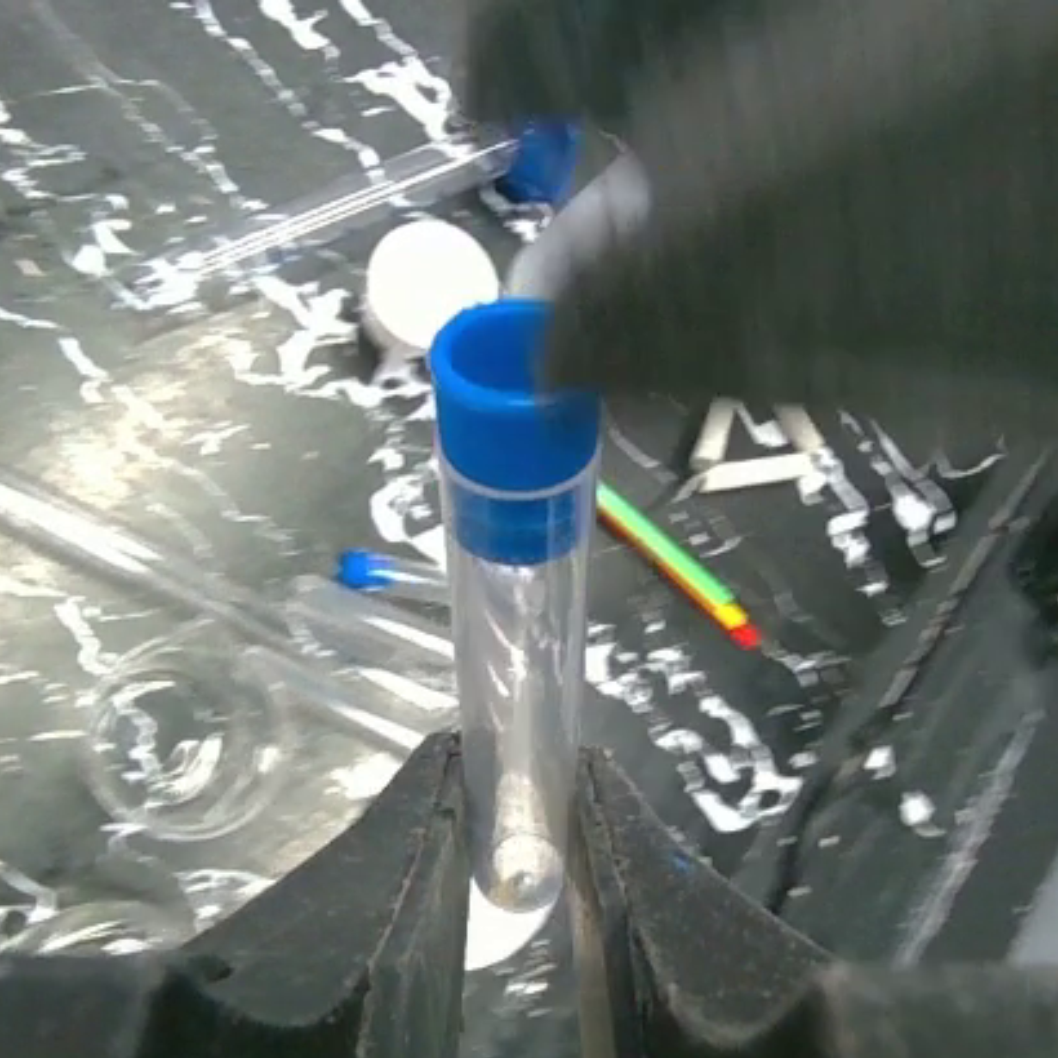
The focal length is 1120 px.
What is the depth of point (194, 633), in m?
0.381
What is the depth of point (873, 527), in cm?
51.9
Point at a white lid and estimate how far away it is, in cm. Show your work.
Location: (429, 272)
Endpoints: (364, 323), (476, 240)
Apparent span = sqrt((476 - 364)**2 + (323 - 240)**2) = 139 px
Physical span ~ 5.1 cm
Distance = focal length * physical span / apparent span = 1120 * 5.1 / 139 = 41.1 cm
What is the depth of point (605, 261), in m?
0.064
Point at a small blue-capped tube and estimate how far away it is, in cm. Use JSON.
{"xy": [512, 432], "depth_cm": 8.1}
